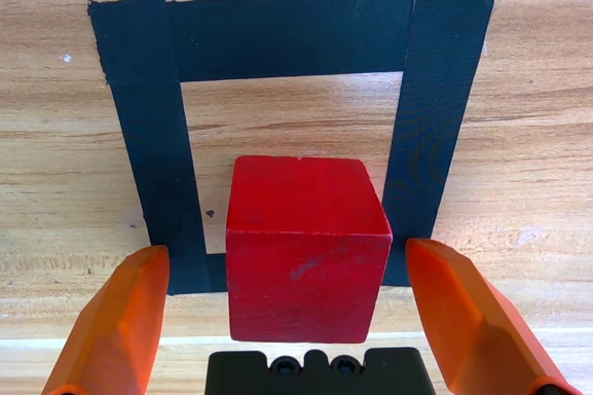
Q1. Measure the width of the red cube from the image.
1: 2.7 inches 2: 1.5 inches
A1. 2

Q2. Measure longest side of the red cube.
1: 2.1 inches 2: 4.2 inches 3: 1.1 inches 4: 8.2 inches
A2. 1

Q3. For this image, determine the depth of the red cube.
1: 3.7 inches 2: 2.5 inches 3: 1.7 inches
A3. 1

Q4. Work out how far the black tape rectangle is from the camera's viewpoint.
1: 8.2 inches 2: 4.2 inches
A4. 2

